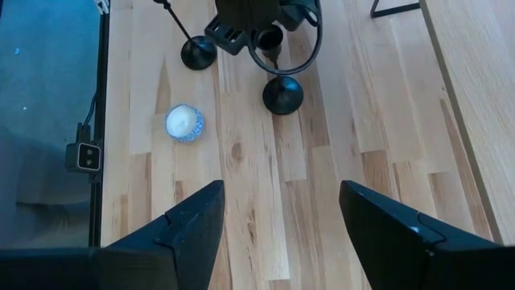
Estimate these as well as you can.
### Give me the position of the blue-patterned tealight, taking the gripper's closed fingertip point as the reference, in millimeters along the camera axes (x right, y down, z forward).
(-144, -66, 328)

